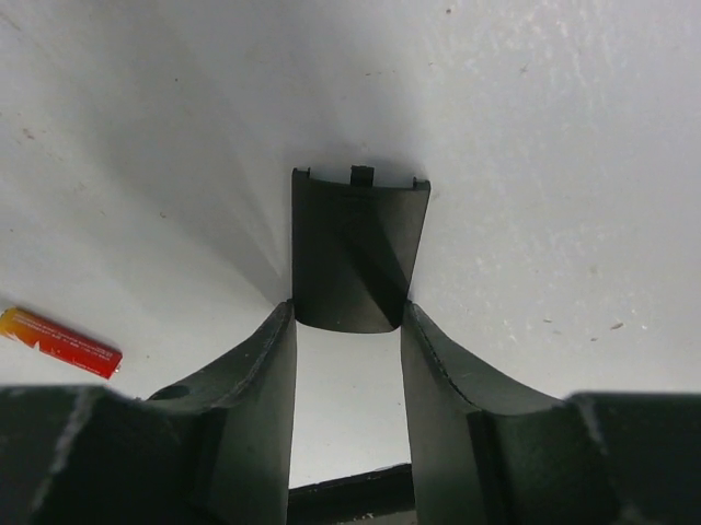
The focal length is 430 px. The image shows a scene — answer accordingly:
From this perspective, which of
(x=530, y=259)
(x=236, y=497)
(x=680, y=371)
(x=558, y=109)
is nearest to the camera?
(x=236, y=497)

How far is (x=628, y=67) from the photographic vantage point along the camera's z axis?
0.322ft

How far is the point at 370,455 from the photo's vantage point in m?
0.208

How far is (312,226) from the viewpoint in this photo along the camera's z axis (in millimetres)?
124

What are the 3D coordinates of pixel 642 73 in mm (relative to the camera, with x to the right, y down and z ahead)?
(67, -45, 99)

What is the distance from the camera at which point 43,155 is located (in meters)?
0.120

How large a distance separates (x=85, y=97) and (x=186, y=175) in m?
0.030

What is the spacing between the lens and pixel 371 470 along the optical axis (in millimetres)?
217

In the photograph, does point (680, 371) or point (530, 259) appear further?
point (680, 371)

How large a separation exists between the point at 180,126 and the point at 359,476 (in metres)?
0.196

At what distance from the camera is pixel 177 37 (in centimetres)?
10.0

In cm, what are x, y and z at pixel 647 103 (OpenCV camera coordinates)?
(7.1, -4.0, 10.3)

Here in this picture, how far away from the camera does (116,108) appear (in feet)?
0.364

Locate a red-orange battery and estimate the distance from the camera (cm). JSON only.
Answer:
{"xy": [60, 341], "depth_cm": 15.9}

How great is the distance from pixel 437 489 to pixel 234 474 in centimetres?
3.9

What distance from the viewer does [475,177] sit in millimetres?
117

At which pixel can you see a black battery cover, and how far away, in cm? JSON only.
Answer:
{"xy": [356, 246], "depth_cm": 12.5}

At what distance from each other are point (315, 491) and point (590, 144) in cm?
22.7

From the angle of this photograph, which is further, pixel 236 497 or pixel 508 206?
pixel 508 206
